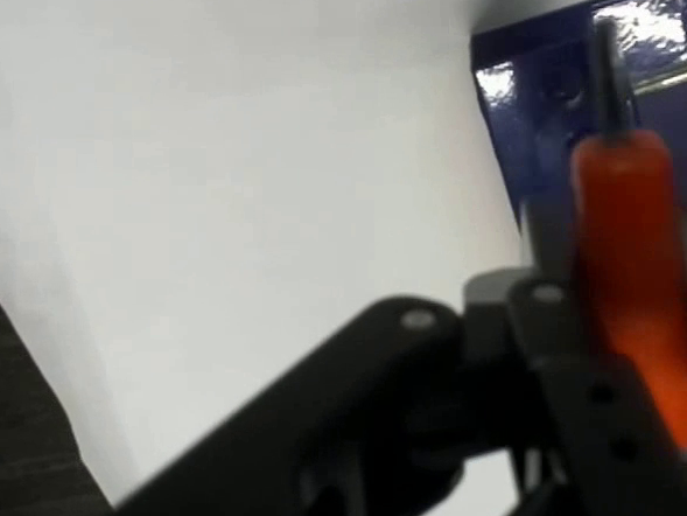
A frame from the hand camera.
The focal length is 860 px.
Who's farther from the camera here, the spot at pixel (528, 11) or the spot at pixel (210, 408)?
The spot at pixel (210, 408)
If you stretched a string from the spot at pixel (183, 399) straight to the spot at pixel (528, 11), how long would it be?
About 7.2 inches
Camera-to-spot at pixel (364, 28) range?
About 10.0 inches
How far away does the spot at pixel (649, 178) sit from the point where this was shot?
About 5.2 inches
Give me the range from the camera to the spot at pixel (22, 224).
About 11.8 inches
How long would a straight line from the spot at pixel (364, 28) to the spot at pixel (186, 202) be?
About 3.2 inches
